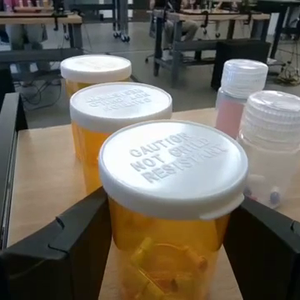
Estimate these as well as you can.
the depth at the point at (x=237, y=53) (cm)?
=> The distance between the lens and the point at (x=237, y=53) is 328.5 cm.
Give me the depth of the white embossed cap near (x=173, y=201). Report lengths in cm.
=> From the viewpoint of this photo, the white embossed cap near (x=173, y=201) is 7.0 cm away.
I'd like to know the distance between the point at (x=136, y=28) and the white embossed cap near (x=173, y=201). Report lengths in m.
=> Measured point to point, the point at (x=136, y=28) and the white embossed cap near (x=173, y=201) are 5.618 m apart.
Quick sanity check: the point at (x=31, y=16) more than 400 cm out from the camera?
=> no
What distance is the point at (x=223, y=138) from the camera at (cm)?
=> The point at (x=223, y=138) appears at a camera distance of 9.0 cm.
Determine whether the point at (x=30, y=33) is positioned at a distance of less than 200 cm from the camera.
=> no
